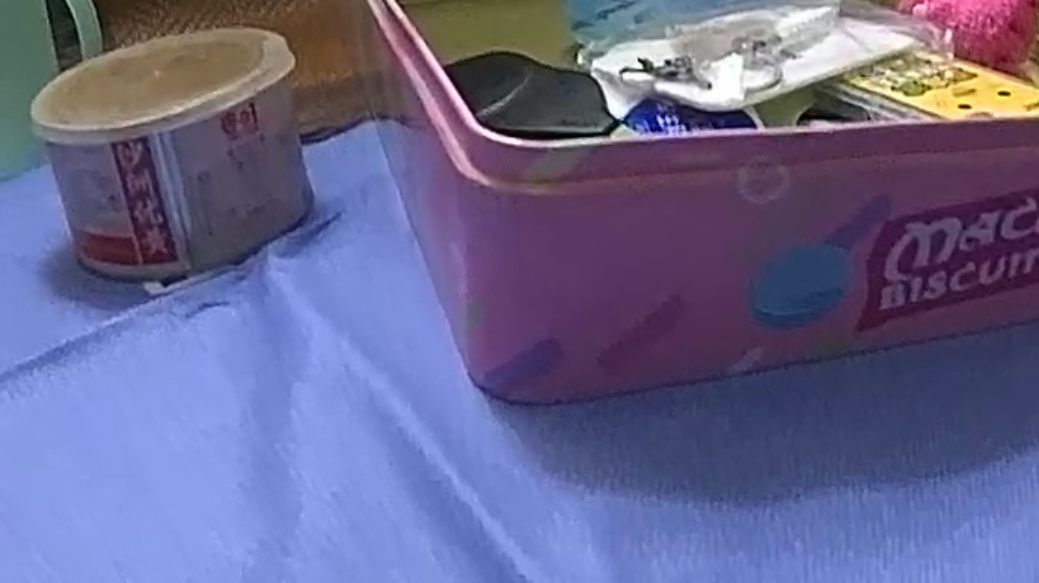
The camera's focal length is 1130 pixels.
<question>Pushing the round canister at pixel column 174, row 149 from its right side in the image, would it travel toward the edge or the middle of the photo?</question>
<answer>The edge</answer>
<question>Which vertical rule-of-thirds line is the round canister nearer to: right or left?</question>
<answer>Left</answer>
